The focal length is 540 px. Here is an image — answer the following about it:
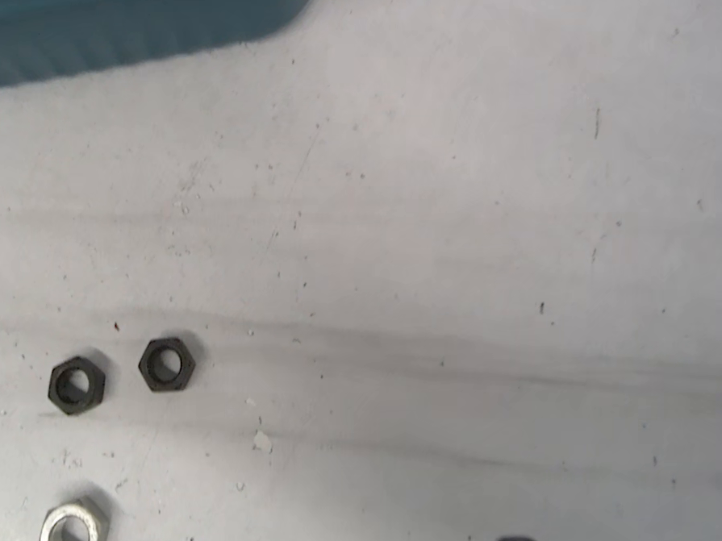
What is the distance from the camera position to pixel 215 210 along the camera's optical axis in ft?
0.798

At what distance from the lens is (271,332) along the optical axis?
0.765 feet

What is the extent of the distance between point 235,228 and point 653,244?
0.588ft

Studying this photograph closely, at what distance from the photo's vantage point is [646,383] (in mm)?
252

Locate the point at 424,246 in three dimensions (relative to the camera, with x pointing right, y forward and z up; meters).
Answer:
(0.025, 0.253, 0.010)

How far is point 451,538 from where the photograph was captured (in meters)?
0.225

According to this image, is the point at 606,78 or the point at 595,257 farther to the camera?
the point at 606,78

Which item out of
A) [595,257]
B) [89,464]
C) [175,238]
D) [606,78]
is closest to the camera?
[89,464]

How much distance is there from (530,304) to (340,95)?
0.401 ft

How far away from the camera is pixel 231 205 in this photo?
24.4 centimetres

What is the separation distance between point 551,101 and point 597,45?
37mm

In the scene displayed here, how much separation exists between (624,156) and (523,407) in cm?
11.7

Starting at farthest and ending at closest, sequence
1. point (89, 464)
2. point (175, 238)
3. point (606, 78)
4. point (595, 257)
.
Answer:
point (606, 78), point (595, 257), point (175, 238), point (89, 464)

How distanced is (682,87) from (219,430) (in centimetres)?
25.5

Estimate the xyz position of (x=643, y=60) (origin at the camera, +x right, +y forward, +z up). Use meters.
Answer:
(0.126, 0.291, 0.092)

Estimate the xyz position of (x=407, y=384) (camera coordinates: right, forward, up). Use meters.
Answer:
(0.016, 0.237, -0.044)

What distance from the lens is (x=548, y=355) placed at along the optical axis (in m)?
0.248

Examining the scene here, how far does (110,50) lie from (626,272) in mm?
246

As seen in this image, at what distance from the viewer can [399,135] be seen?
265mm

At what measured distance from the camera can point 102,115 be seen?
0.809 feet

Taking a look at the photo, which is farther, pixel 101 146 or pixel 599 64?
pixel 599 64

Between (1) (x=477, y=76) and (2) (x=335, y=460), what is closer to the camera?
(2) (x=335, y=460)

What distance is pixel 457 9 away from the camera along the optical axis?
0.939 feet
